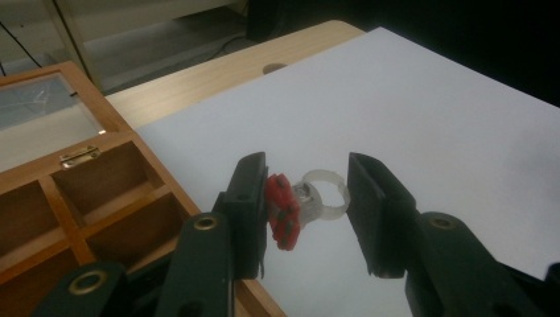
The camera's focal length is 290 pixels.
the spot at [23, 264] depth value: 6.2 inches.
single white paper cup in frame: 0.
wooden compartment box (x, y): [79, 192]
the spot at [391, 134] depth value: 13.3 inches.
